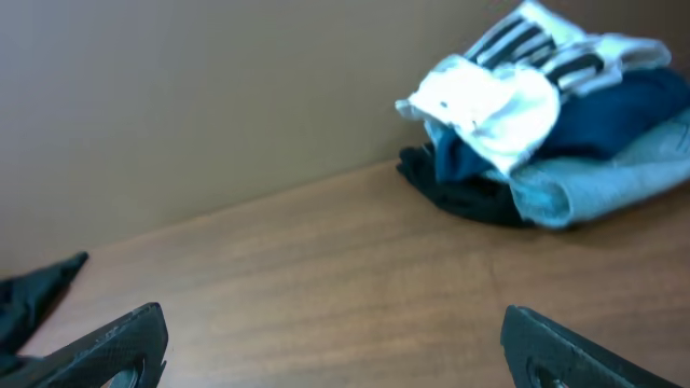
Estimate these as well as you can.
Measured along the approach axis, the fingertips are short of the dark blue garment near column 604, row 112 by 10.0 in.
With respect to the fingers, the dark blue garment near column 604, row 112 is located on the right.
